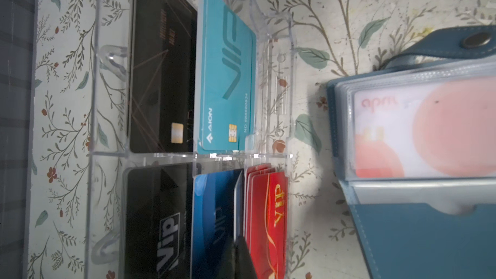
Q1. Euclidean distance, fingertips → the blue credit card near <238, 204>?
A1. 2.5 cm.

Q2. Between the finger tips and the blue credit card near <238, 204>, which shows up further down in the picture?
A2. The finger tips.

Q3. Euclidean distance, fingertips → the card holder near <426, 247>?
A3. 10.1 cm.

